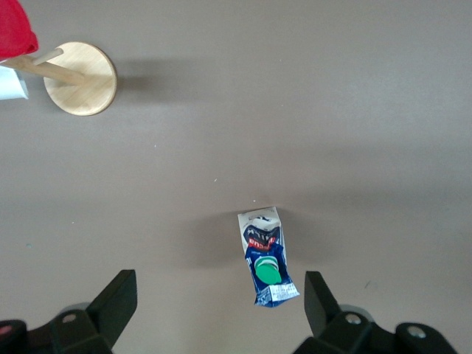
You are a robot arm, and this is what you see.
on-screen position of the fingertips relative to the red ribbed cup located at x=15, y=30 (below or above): below
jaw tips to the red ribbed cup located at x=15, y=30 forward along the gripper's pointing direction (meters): 0.107
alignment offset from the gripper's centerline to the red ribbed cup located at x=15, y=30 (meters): left 0.189, then up 0.187
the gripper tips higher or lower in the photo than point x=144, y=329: higher
